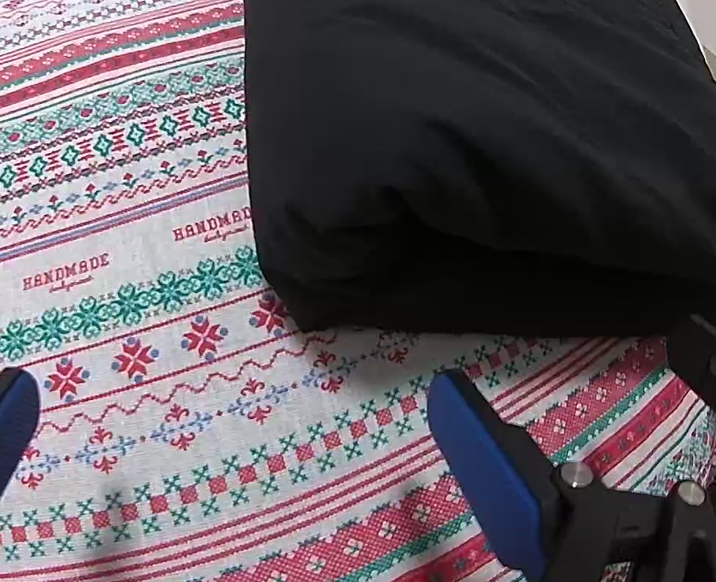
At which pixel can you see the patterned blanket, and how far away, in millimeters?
(13, 257), 171 millimeters

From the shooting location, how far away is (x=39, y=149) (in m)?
0.194

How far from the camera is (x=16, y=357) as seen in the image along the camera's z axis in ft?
0.515

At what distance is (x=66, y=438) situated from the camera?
153 millimetres

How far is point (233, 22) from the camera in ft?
0.848

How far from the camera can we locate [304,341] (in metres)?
0.193

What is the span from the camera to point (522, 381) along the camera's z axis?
216mm

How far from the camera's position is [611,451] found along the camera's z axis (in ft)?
0.696

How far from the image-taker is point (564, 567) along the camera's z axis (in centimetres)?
6.4
